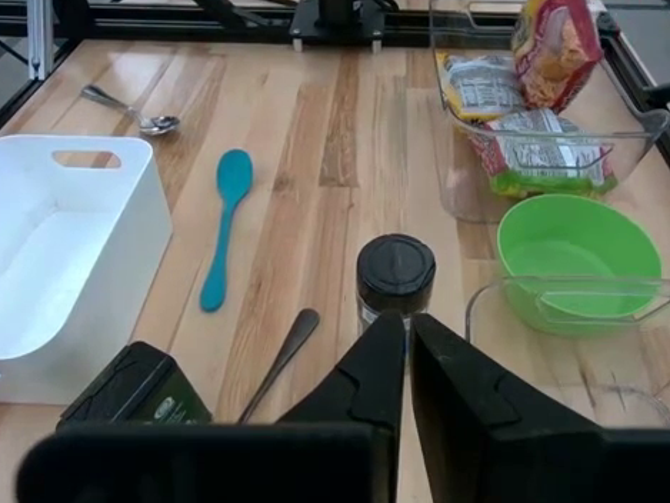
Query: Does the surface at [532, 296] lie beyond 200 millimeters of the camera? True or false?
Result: True
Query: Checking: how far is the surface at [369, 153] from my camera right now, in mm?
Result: 489
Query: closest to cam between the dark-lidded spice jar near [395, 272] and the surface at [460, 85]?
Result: dark-lidded spice jar near [395, 272]
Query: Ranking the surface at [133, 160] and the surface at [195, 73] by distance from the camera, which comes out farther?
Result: surface at [195, 73]
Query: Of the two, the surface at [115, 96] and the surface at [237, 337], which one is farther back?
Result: surface at [115, 96]
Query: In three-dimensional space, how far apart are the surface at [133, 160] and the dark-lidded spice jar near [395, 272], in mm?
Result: 254
